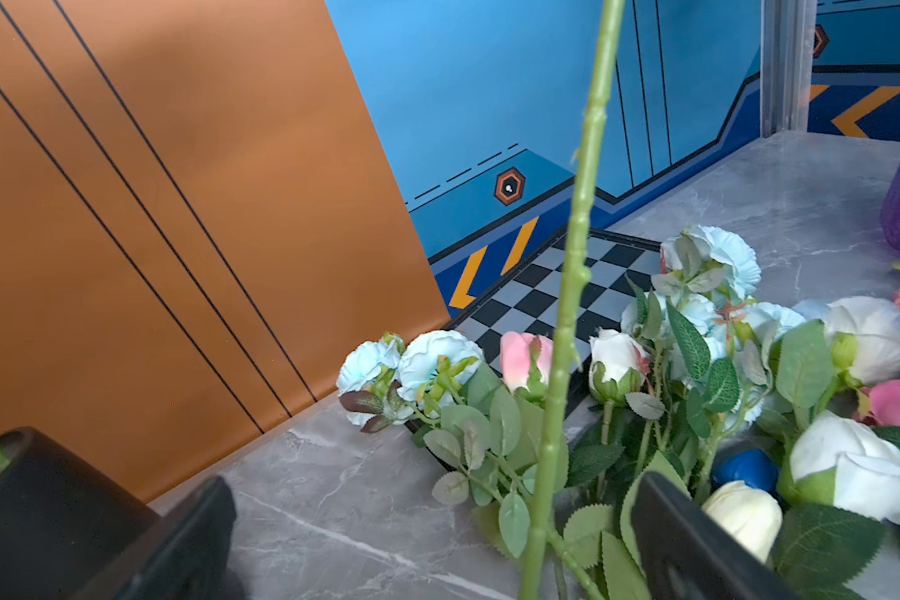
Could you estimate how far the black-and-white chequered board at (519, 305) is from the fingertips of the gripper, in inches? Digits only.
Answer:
15.1
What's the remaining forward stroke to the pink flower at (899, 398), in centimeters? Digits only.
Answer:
13.8
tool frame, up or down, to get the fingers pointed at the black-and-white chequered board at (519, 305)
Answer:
down
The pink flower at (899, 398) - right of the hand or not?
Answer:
Yep
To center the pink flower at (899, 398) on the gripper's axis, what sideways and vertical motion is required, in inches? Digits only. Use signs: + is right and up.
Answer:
[11.5, -4.2]
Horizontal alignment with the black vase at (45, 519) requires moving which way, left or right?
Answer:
left
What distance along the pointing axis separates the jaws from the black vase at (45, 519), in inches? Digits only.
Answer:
3.5
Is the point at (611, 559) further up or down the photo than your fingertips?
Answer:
Down
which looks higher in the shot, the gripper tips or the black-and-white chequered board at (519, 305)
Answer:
The black-and-white chequered board at (519, 305)
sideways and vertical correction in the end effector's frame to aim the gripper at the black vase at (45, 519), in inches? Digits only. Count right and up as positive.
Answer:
[-8.6, -5.7]
